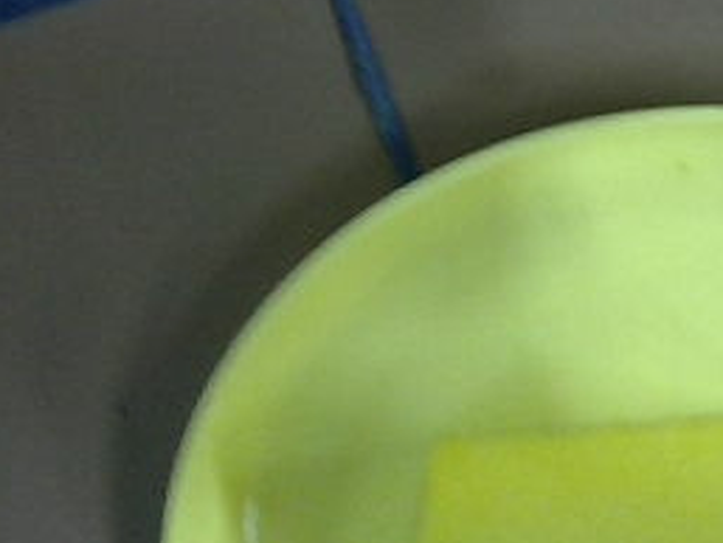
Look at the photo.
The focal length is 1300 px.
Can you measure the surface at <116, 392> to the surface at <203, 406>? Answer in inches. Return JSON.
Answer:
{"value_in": 0.9}
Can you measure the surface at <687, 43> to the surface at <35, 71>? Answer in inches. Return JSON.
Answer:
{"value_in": 4.5}
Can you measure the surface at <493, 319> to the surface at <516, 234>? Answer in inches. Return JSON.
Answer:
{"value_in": 0.7}
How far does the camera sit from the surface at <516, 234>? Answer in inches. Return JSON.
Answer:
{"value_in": 9.1}
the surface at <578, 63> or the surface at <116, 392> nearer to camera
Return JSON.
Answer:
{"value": "surface at <578, 63>"}
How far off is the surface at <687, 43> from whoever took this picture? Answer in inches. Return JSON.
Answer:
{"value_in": 8.7}
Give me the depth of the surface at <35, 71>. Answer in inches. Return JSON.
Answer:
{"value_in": 9.3}
